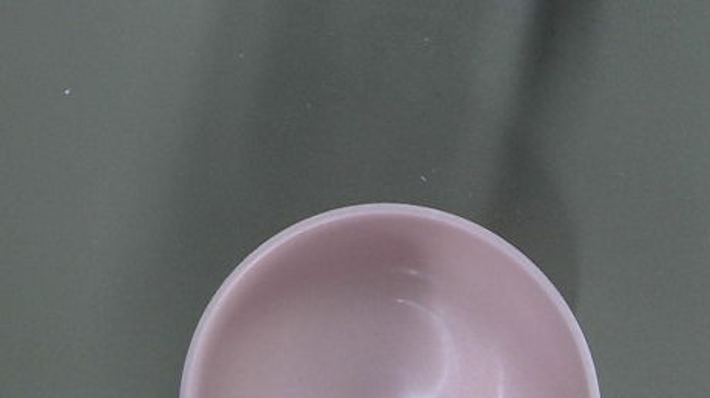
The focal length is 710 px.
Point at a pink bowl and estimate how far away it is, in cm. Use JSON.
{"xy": [386, 367], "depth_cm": 28.1}
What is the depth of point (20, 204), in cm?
29.7
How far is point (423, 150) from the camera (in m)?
0.29
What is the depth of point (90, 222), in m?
0.29
